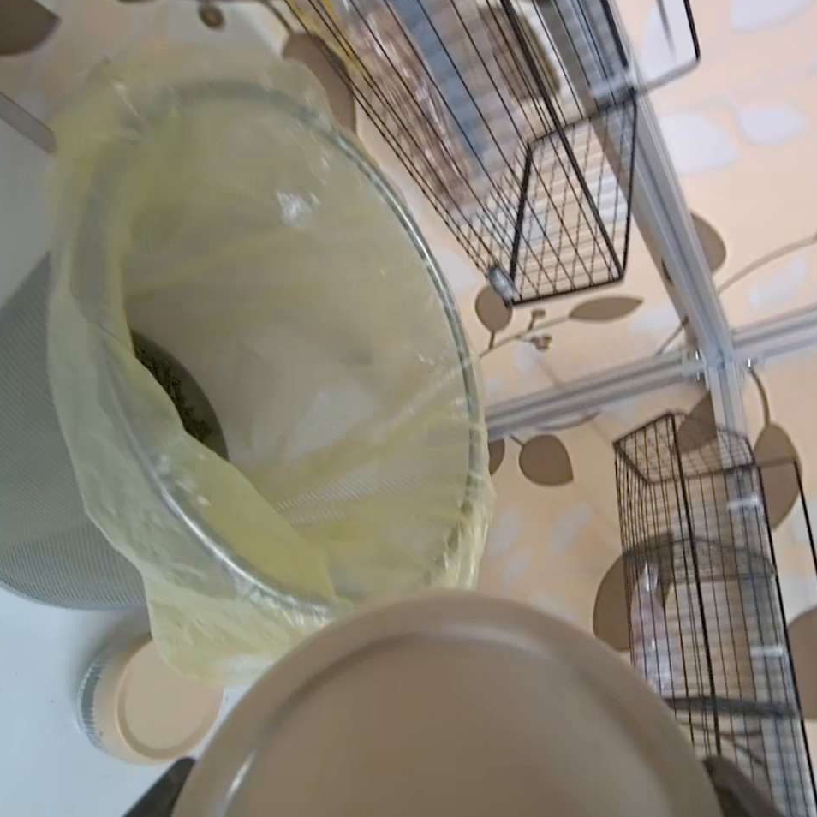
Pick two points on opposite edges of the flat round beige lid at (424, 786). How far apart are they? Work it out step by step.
Physical size ≈ 7.1 cm
Opposite edges: (187, 786), (712, 786)
Size in the image = 712 - 187 = 525 px
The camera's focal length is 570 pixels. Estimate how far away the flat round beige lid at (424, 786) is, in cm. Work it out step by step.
Depth = focal length × physical size / size in the image = 570 × 7.1 / 525 = 7.7 cm
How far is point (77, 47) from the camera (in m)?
0.432
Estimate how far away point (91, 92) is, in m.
0.223
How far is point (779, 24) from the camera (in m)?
0.397
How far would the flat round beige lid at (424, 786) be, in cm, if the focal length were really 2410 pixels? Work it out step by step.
Depth = focal length × physical size / size in the image = 2410 × 7.1 / 525 = 32.6 cm
